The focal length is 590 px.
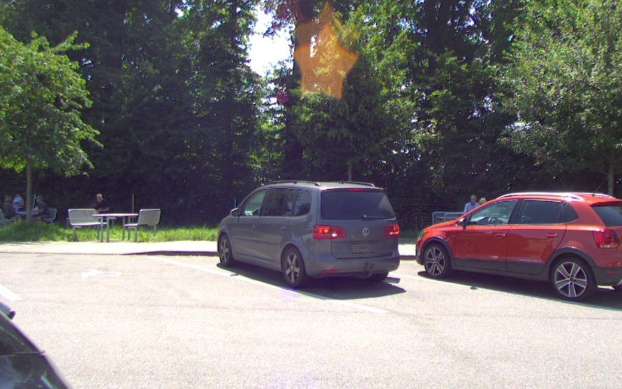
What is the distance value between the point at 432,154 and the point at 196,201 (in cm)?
1160

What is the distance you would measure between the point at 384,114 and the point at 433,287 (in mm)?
9343

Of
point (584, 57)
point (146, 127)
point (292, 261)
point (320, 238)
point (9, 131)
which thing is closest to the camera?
point (320, 238)

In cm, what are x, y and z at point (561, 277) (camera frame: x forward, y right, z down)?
(866, 355, 113)

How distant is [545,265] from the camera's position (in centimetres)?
885

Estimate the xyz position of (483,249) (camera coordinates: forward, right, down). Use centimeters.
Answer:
(972, 276, 85)

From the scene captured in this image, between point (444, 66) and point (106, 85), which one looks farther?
point (106, 85)

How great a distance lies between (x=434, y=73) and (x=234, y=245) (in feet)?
75.1

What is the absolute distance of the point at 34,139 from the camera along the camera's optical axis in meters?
17.2

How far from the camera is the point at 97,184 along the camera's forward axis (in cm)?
2811

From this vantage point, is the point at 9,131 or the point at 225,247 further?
the point at 9,131

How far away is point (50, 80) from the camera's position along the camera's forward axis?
18.7m

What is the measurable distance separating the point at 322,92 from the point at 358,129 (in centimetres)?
163

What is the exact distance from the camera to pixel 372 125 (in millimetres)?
18529

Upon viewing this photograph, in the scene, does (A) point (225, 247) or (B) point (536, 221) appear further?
(A) point (225, 247)

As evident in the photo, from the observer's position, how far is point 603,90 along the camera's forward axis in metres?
16.7

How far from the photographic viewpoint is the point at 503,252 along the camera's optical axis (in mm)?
9413

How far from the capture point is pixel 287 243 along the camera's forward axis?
9.51m

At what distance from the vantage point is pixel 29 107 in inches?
711

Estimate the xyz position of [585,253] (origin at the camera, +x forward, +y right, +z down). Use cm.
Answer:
(846, 381, 78)

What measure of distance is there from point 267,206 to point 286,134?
50.8 ft

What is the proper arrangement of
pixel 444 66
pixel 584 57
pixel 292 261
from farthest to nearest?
pixel 444 66
pixel 584 57
pixel 292 261

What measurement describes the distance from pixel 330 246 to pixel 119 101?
20.7 meters
